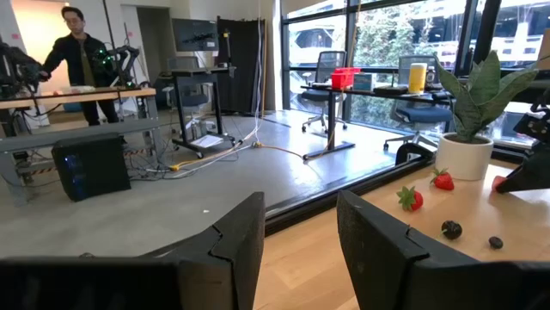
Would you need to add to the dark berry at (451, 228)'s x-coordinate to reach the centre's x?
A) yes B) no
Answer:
B
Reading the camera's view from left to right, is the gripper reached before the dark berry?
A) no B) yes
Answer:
B
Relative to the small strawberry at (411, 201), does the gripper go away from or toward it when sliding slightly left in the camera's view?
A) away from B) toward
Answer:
A
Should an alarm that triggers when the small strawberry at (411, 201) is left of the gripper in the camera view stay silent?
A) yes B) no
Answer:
A
